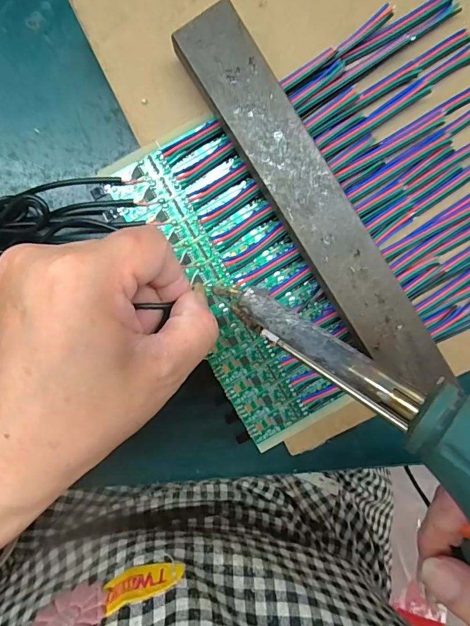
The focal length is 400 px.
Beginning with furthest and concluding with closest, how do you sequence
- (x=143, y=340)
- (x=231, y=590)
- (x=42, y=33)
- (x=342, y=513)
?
(x=342, y=513), (x=42, y=33), (x=231, y=590), (x=143, y=340)

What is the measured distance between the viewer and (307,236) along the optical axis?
0.185m

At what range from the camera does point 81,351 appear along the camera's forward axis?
13.4 centimetres

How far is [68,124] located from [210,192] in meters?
0.100

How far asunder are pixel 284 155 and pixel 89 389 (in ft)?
0.423

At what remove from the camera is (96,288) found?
0.135 m

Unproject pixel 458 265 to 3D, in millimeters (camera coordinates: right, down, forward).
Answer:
(115, -25, 206)

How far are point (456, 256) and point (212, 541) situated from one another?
0.195 m

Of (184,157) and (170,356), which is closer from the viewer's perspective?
(170,356)

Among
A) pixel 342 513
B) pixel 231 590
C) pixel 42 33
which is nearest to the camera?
pixel 231 590

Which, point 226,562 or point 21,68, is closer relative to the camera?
point 226,562

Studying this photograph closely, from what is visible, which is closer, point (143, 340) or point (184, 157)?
point (143, 340)

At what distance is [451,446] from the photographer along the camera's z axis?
0.409 feet

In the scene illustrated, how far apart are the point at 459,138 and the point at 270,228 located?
0.105 m

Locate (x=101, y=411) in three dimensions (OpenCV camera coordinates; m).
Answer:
(-0.047, 0.035, 0.141)

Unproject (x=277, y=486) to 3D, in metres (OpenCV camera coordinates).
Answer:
(0.033, 0.133, 0.308)

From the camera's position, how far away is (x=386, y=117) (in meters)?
0.198

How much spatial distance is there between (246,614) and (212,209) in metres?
0.188

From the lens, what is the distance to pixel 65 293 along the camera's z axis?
13.1 cm

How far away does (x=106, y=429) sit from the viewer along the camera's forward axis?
143 millimetres

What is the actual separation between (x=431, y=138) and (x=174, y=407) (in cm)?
20.6

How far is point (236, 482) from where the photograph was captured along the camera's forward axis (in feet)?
1.000

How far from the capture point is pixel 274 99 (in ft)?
0.584
